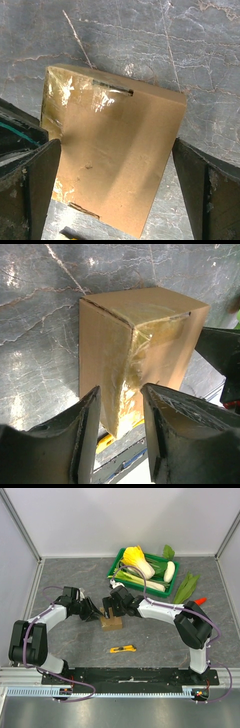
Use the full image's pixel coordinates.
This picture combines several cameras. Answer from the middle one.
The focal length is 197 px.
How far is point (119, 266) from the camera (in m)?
0.16
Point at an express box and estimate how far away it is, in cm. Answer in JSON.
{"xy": [156, 329], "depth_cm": 13.3}
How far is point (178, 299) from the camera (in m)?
0.18
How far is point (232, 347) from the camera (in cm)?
19.6
